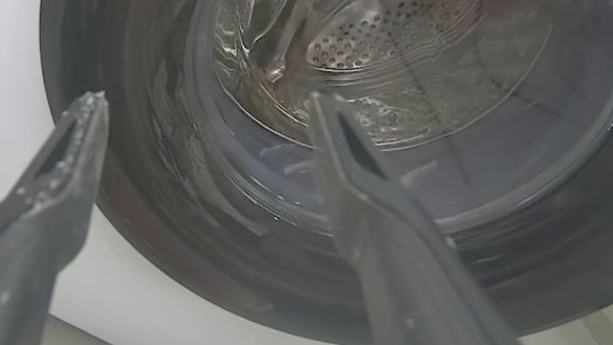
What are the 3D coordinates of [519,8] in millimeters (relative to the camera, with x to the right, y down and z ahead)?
(156, -120, 389)

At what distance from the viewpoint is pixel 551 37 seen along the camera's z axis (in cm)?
39.1

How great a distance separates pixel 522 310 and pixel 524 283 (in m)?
0.025

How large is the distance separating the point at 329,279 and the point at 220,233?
0.325 feet

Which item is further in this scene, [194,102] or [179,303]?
[179,303]

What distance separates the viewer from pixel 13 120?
0.392 meters

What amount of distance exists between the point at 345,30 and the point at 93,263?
1.078 feet

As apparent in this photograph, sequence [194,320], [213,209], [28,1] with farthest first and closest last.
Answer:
[194,320]
[213,209]
[28,1]

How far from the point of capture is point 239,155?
1.394ft

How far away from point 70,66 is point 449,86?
0.301 meters

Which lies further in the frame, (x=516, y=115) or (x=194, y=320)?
(x=194, y=320)

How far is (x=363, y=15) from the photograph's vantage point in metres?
0.407

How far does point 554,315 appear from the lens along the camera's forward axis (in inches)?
18.34

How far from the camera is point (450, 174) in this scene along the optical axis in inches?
18.22

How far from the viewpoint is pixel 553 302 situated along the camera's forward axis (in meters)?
0.460

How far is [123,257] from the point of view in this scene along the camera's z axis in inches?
19.75

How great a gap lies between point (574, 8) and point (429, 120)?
0.463ft

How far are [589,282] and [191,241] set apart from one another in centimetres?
31.0

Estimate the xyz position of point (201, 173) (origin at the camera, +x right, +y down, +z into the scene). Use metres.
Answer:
(-0.082, 0.001, 0.409)

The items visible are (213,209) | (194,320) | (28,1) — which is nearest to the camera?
(28,1)

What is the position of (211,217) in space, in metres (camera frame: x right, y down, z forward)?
(-0.077, 0.036, 0.423)

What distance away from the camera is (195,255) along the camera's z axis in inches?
17.18

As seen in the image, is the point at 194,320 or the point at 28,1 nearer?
the point at 28,1
